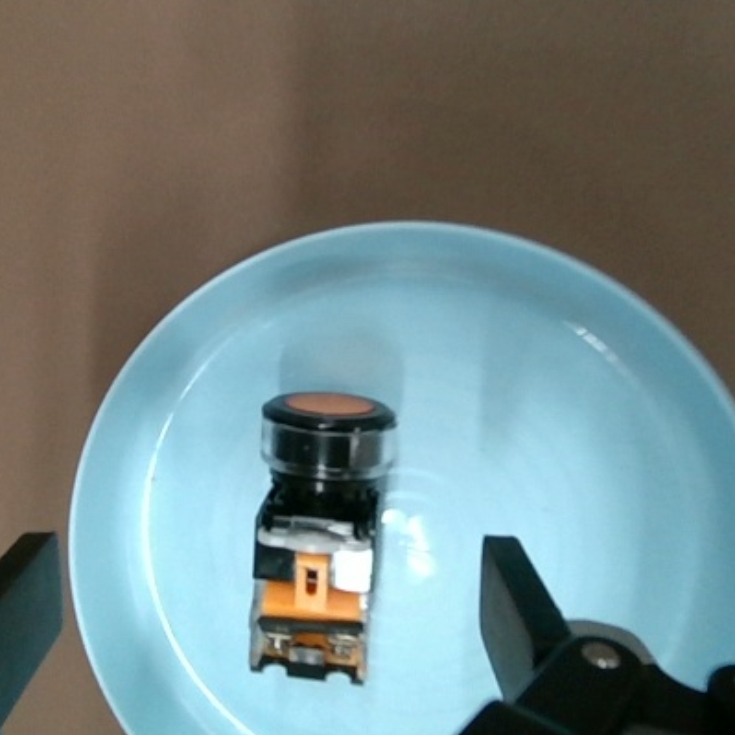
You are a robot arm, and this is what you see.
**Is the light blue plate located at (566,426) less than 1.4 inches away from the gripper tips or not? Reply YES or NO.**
NO

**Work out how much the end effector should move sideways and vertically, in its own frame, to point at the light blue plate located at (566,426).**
right by 3.0 inches, up by 1.1 inches

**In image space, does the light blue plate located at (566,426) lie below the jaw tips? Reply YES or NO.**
NO

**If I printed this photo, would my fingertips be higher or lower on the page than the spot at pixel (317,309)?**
lower

